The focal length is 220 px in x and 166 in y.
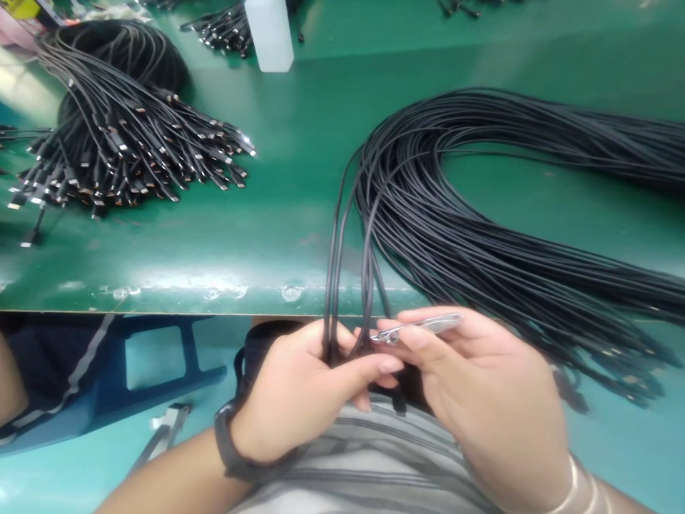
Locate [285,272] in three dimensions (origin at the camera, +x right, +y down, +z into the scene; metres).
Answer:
(-0.061, 0.022, 0.230)

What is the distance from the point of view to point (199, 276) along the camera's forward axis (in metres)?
0.221

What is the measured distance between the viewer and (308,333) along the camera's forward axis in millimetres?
157

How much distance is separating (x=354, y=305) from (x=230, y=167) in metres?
0.275

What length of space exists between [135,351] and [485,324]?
4.327ft

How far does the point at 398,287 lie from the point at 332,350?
0.104 m

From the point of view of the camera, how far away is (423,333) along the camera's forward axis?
0.470ft

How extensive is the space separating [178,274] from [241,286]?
7.5 centimetres

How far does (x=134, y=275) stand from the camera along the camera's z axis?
0.706 feet

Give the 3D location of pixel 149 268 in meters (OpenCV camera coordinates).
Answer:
(-0.218, 0.017, 0.220)

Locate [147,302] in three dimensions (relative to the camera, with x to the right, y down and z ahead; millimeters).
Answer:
(-205, 63, 205)

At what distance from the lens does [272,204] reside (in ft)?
0.894

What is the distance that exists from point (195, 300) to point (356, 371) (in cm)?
17.6

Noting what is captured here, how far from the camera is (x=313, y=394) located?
0.441ft

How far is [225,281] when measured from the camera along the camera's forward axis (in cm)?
22.2

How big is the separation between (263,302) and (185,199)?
0.209 m

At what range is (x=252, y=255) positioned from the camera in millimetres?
237

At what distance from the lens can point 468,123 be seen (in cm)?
31.1
